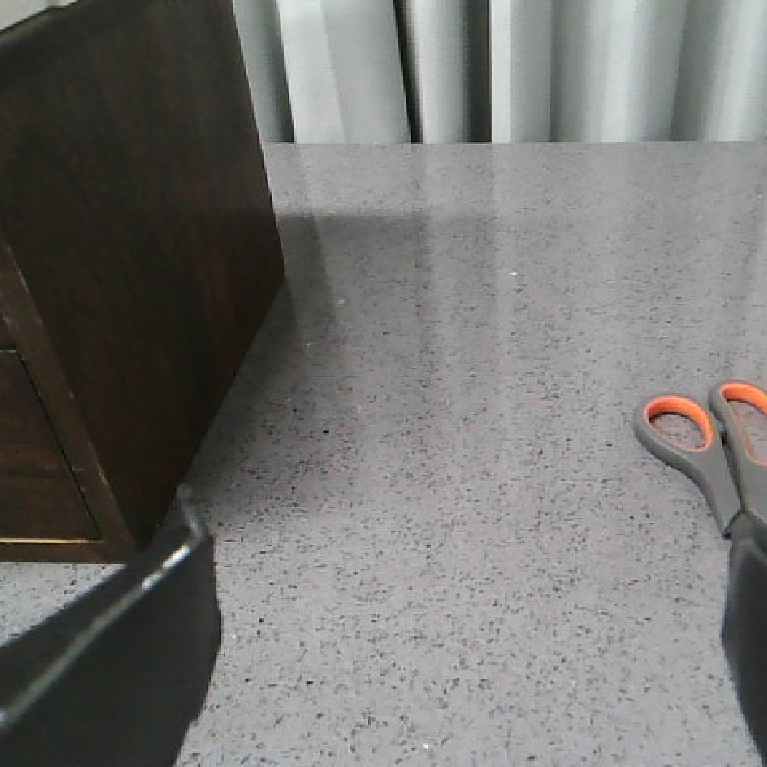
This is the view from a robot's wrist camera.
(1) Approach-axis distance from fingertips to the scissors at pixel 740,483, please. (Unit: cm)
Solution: approx. 21.6 cm
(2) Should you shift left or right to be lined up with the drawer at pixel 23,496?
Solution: left
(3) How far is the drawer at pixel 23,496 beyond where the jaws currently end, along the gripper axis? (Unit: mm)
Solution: approx. 184 mm
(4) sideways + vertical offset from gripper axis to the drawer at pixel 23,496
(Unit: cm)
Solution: 18.3 cm left, 9.0 cm down
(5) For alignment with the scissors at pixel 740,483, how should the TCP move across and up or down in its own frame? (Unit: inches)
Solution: 4.7 in right, 4.1 in down
